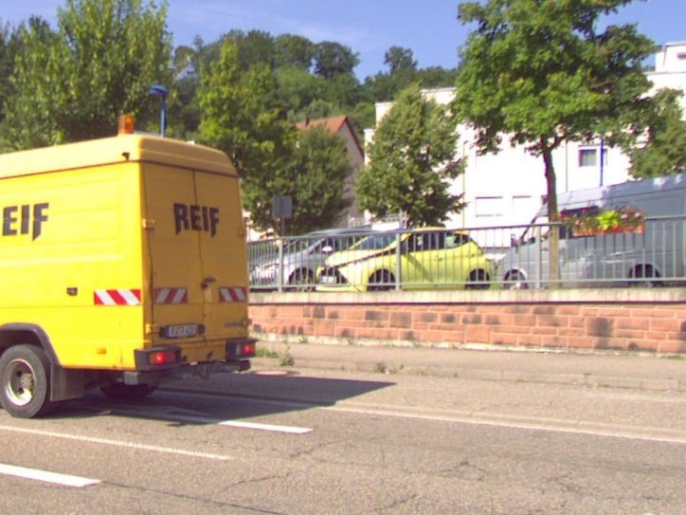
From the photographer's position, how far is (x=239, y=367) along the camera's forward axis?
10287mm

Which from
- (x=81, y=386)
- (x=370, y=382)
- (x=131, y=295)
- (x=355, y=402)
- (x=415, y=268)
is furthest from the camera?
(x=415, y=268)

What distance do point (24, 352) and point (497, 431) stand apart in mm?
4601

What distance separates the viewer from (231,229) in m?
10.1

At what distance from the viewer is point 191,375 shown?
9.30 metres

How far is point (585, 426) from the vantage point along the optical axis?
9.54 m

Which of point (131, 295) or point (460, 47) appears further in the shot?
point (460, 47)

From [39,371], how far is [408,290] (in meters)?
10.8

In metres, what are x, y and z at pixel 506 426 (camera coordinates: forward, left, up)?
(9.62, -1.50, -1.56)

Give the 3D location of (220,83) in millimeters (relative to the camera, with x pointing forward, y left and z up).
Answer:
(26563, 3432, 4747)

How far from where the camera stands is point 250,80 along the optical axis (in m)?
27.6

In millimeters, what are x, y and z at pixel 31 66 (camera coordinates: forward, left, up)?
(21789, 7405, 4491)

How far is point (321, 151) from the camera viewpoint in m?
52.9

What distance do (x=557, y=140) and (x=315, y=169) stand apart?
114 feet

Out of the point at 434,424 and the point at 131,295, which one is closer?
the point at 131,295

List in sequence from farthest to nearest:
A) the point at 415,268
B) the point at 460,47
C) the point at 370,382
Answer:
the point at 415,268 > the point at 460,47 > the point at 370,382

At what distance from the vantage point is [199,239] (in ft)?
31.2

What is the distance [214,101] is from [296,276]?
35.3ft

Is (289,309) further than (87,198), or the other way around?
(289,309)

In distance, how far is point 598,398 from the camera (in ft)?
37.5

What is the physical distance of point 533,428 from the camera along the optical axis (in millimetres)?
9513

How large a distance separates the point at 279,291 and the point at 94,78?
7382mm

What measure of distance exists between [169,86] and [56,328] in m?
14.6
